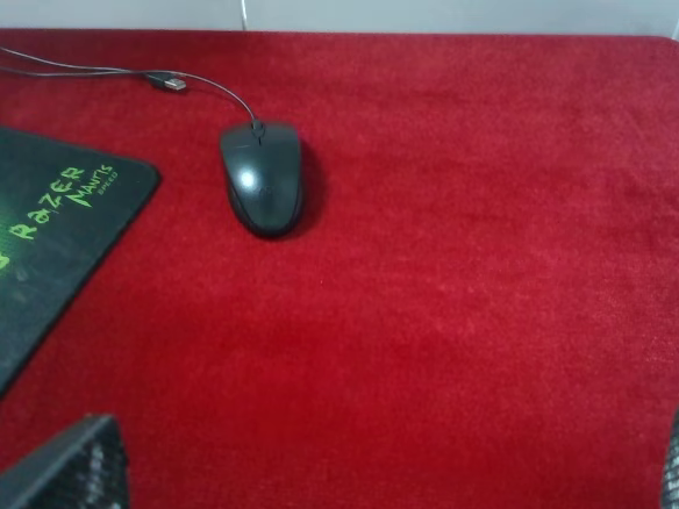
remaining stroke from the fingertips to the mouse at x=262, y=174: 368 mm
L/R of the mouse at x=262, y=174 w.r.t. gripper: Left
